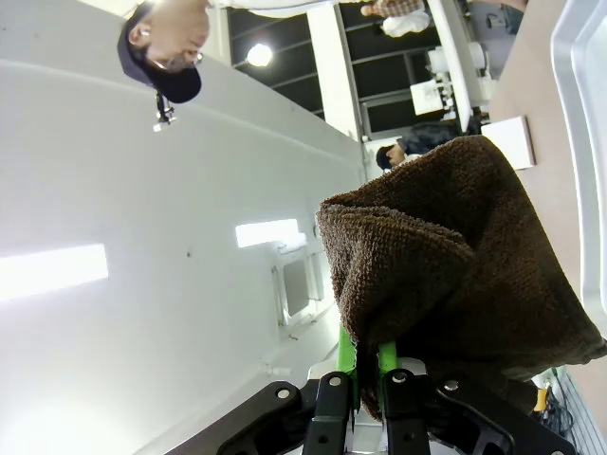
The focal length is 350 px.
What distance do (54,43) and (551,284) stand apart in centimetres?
209.8

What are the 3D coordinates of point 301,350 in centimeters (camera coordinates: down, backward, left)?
(109.8, -326.3, -2.6)

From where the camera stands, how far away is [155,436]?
5.578ft

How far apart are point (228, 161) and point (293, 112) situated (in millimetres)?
1517

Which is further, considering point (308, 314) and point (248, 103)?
point (308, 314)

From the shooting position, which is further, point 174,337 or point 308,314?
point 308,314

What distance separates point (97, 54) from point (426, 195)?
7.026 ft

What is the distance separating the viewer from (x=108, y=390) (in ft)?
4.928

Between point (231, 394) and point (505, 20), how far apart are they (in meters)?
3.166

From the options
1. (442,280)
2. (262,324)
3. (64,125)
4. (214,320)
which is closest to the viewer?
(442,280)

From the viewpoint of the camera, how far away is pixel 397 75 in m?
5.465

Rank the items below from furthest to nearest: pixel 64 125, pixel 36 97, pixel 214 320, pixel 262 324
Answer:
pixel 262 324
pixel 214 320
pixel 64 125
pixel 36 97

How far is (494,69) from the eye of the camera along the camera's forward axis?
127.53 inches

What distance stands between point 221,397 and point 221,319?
574mm

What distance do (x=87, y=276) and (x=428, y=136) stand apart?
7.880 ft

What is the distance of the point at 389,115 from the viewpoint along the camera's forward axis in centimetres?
568.3

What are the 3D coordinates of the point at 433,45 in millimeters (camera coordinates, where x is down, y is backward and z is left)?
(-3365, -5101, -2374)

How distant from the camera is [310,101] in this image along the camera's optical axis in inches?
223.02

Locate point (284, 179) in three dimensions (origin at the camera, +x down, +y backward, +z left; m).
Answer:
(-0.586, -3.441, 0.145)

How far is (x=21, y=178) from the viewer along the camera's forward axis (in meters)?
1.194

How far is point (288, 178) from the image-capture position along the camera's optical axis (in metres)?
3.524

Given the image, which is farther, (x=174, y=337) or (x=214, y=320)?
(x=214, y=320)

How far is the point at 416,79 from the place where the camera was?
5.374 meters
